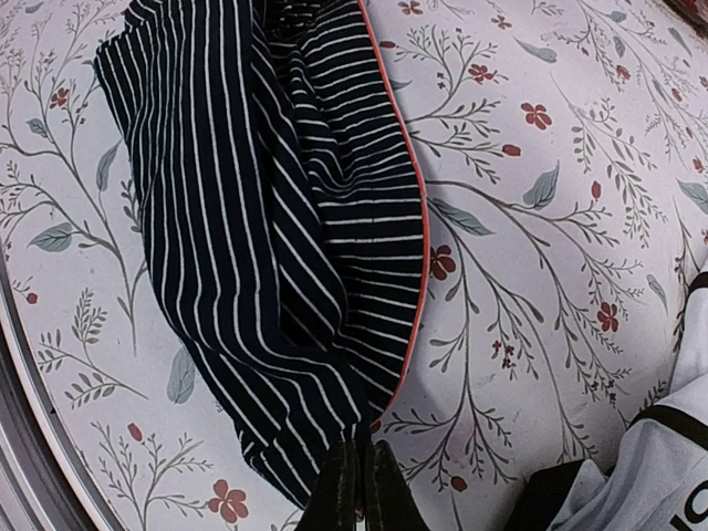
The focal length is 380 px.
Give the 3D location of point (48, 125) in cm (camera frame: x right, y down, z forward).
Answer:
(-18.1, -8.1, 15.9)

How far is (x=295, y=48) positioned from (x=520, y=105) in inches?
4.52

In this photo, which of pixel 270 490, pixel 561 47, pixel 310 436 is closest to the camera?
pixel 310 436

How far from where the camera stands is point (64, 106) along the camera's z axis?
16.2 cm

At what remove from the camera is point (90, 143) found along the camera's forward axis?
157 millimetres

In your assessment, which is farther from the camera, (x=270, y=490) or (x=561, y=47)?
(x=561, y=47)

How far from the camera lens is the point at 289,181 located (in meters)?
0.13

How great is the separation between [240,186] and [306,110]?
4.8cm

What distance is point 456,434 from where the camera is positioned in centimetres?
13.5

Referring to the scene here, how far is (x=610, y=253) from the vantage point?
15.2cm

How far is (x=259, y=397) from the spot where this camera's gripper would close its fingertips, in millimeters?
40

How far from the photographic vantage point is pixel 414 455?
0.13m

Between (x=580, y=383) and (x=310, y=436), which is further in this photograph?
(x=580, y=383)

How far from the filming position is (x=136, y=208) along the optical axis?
0.493ft

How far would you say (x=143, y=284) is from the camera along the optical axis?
0.14m

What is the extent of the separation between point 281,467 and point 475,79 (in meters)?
0.19

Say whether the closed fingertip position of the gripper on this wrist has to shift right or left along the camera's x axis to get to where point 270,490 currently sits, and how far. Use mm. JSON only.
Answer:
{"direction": "left", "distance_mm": 35}

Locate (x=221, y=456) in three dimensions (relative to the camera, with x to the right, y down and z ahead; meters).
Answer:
(-0.054, 0.077, 0.131)

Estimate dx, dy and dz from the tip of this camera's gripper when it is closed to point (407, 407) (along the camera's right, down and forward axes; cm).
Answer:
(1.8, 0.3, 4.4)

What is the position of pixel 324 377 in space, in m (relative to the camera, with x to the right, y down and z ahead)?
(-0.009, 0.035, 0.110)

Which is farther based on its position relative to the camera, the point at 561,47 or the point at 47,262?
the point at 561,47

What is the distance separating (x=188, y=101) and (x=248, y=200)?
0.05 m

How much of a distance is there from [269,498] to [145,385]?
0.226 feet

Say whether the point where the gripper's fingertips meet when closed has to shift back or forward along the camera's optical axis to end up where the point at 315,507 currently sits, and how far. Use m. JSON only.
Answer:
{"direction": "back", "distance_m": 0.030}

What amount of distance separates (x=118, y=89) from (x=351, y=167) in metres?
0.13

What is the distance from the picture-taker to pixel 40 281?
0.14 metres

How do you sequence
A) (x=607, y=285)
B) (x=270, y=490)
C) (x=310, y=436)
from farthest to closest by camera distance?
(x=607, y=285) → (x=270, y=490) → (x=310, y=436)
